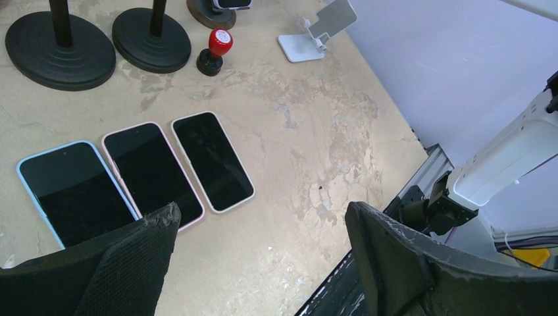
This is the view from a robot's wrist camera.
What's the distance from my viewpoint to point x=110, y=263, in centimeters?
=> About 8.8 cm
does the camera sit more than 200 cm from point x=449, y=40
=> No
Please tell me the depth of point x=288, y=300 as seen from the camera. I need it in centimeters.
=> About 40.8 cm
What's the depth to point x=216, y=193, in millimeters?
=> About 399 mm
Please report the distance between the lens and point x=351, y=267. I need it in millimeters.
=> About 482 mm
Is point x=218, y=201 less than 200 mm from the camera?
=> No
